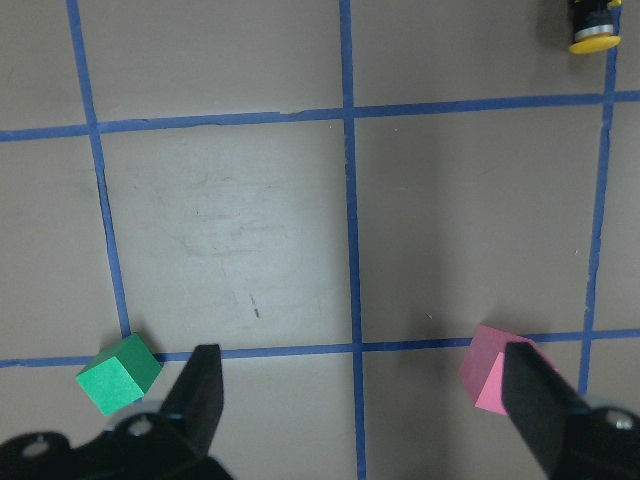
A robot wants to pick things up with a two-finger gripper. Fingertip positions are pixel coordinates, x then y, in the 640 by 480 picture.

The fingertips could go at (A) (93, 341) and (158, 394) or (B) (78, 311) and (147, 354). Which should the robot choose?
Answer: A

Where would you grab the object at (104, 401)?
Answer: [[89, 350], [157, 389]]

